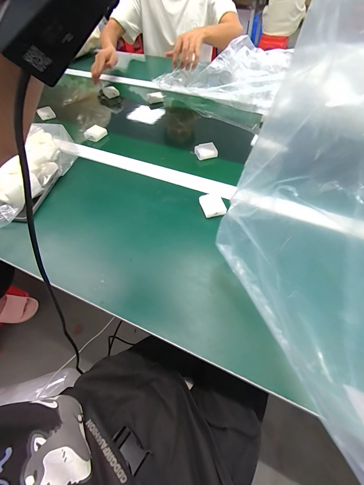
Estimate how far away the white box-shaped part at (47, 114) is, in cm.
68.9
